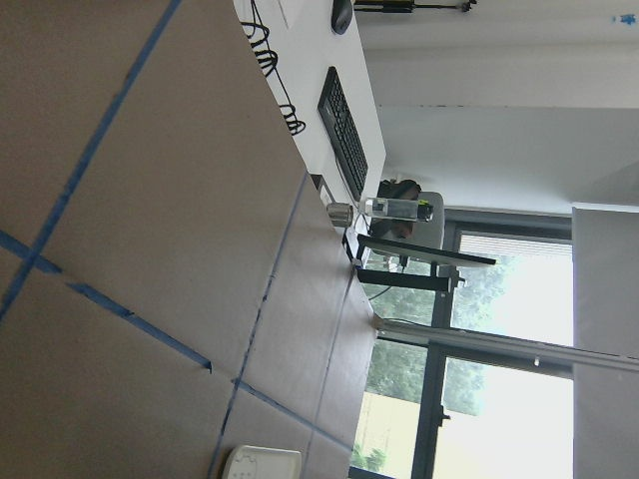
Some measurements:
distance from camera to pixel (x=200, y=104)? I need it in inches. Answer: ~21.9 in
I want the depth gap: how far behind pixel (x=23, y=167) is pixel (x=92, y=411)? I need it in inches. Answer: ~3.4 in
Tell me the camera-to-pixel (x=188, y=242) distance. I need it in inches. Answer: ~22.1 in
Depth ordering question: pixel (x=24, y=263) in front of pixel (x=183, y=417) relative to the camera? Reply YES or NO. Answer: YES
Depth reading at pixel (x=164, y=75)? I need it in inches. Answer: ~19.4 in
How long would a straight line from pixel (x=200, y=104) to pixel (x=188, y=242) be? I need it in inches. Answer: ~6.6 in
